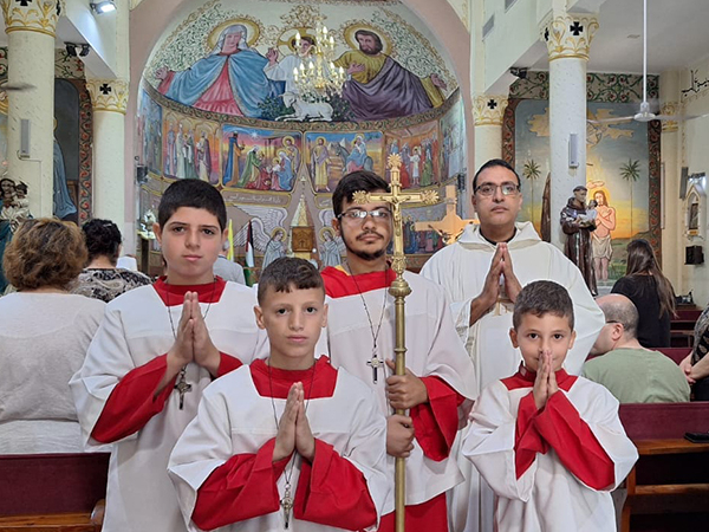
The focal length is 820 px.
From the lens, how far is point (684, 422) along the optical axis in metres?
3.70

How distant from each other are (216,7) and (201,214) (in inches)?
676

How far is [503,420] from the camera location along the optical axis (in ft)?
8.97

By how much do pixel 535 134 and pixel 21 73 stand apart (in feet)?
33.5

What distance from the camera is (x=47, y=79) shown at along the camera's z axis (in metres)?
10.1

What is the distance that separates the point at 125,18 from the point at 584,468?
1535 cm

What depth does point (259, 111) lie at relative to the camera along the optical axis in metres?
21.4

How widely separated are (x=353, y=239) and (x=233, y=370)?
2.16ft

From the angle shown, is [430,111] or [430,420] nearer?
[430,420]

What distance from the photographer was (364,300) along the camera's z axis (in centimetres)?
287

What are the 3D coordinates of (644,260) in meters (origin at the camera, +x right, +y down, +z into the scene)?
(2.14, -0.04, 5.96)

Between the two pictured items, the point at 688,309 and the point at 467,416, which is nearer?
the point at 467,416

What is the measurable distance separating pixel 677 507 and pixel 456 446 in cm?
120

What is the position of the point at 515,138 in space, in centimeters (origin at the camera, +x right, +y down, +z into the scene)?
(330, -260, 1660)

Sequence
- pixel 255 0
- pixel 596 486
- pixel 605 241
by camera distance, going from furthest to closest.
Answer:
pixel 255 0, pixel 605 241, pixel 596 486

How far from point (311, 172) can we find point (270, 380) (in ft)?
65.3

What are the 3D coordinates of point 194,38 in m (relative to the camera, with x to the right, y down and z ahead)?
(-3.66, -5.20, 18.79)

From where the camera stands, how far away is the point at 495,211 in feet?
11.3

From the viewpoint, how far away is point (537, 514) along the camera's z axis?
2716mm

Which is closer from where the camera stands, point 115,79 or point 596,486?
point 596,486

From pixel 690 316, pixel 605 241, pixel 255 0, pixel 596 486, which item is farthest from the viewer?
pixel 255 0

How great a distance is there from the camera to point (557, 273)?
12.2 feet

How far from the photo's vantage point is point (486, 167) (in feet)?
11.3
